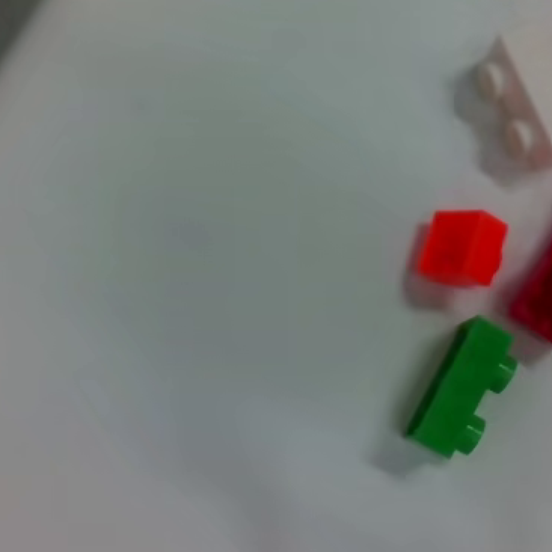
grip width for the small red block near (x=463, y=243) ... 2 cm
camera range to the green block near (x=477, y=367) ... 21 cm
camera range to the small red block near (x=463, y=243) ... 21 cm
